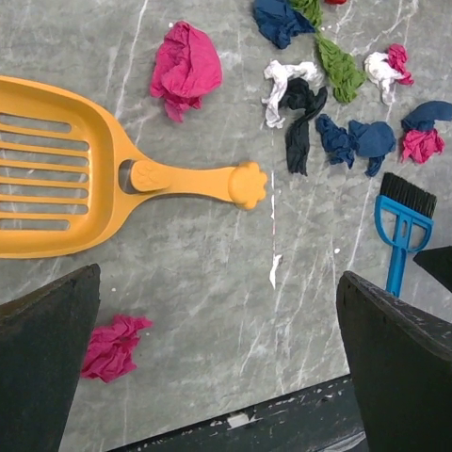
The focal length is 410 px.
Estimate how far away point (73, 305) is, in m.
0.125
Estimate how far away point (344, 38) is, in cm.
42.9
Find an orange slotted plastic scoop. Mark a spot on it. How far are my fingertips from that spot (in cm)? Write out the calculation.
Where the fingertips would meet: pixel (216, 276), depth ~ 14.9 cm
Orange slotted plastic scoop: pixel (15, 165), depth ~ 25.6 cm
Forward = object depth - fingertip depth = 25.6 - 14.9 = 10.7 cm
Right of the fingertips ~ -13.2 cm
Down from the fingertips ~ -5.8 cm
Total distance = sqrt(forward**2 + right**2 + down**2) = sqrt(10.7**2 + (-13.2)**2 + (-5.8)**2) = 18.0 cm
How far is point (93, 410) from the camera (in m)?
0.288
